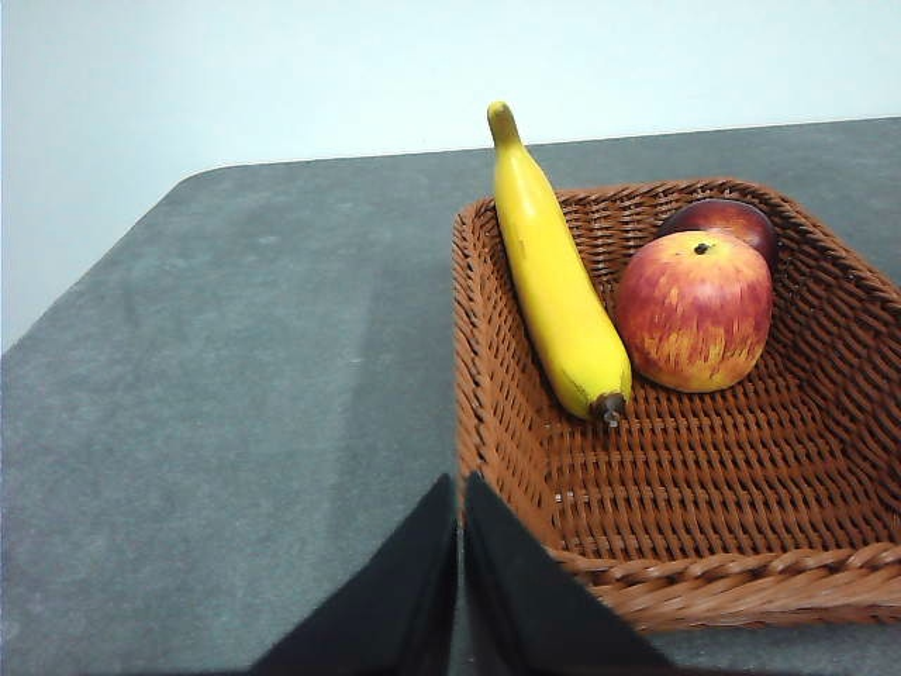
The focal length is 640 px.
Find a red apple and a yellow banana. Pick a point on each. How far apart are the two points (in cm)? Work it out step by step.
Red apple: at (696, 289), depth ≈ 27.8 cm
Yellow banana: at (577, 341), depth ≈ 28.1 cm
Offset across the image ≈ 5.5 cm
Depth offset = 28.1 − 27.8 = 0.3 cm
Distance = √(offset across the image² + depth offset²) = √(5.5² + 0.3²) = 5.5 cm
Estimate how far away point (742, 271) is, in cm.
27.9
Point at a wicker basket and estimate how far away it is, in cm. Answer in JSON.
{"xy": [742, 503], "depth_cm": 25.3}
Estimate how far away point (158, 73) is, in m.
0.646
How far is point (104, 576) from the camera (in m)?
0.251
